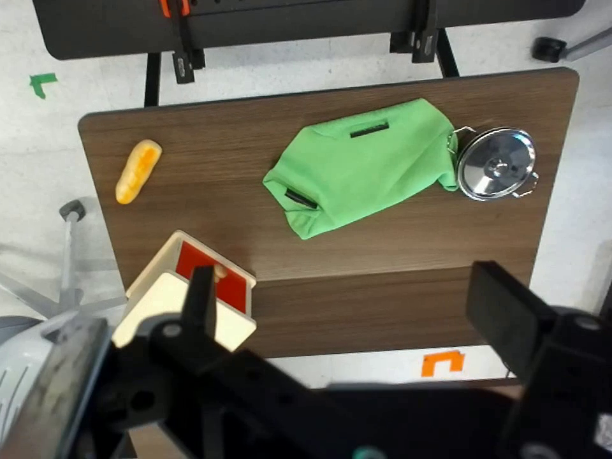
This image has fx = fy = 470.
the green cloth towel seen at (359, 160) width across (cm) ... 13
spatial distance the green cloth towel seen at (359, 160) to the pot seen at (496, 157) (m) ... 0.16
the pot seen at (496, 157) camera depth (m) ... 0.57
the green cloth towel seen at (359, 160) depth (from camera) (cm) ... 62
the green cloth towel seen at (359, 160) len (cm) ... 24
